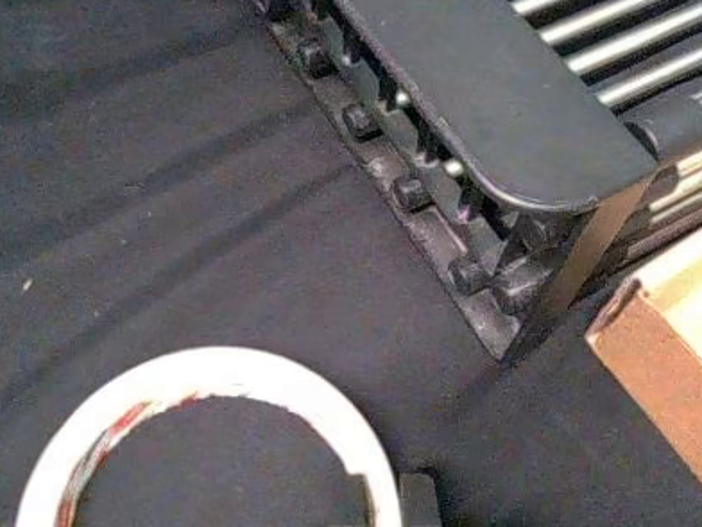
Please tell me the depth of the white tape at column 40, row 502 as seen from the camera. Give it in cm. 17.7 cm
Find which of the surface at column 457, row 343 and the surface at column 67, row 90 lies farther from the camera. The surface at column 67, row 90
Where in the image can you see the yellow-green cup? Can't see any yellow-green cup
Not the pixel distance, the real one: how far is the surface at column 616, row 63 from the surface at column 210, row 239 (cm)? 15.2 cm
